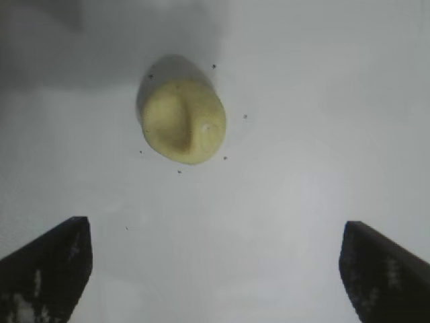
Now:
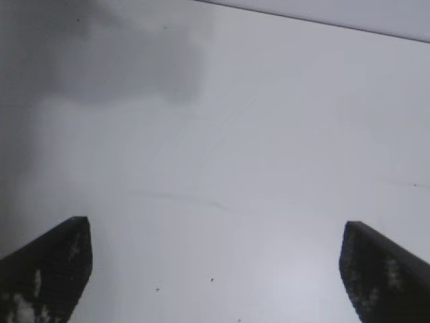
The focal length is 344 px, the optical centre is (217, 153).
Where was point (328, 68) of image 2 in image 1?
out of view
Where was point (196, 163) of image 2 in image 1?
out of view
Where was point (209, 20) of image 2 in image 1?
out of view
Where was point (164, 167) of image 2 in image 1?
out of view
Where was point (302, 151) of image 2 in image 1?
out of view
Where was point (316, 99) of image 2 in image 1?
out of view
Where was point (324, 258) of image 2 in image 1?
[352, 47]
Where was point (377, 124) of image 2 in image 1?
out of view
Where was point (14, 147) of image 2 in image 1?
out of view
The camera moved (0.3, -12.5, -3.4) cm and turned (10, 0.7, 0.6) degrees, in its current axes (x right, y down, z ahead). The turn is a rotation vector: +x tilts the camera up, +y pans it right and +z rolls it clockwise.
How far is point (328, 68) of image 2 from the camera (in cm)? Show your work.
Same point in image 1: out of view, so can't triangulate
Depth ≈ 30.3 cm
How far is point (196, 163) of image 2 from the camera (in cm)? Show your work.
Same point in image 1: out of view, so can't triangulate
Depth ≈ 29.6 cm
